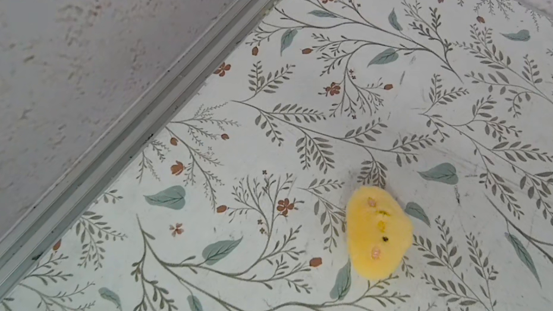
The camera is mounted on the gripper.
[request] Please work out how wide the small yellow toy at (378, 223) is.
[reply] approx. 47 mm
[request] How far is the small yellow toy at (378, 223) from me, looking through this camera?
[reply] approx. 284 mm
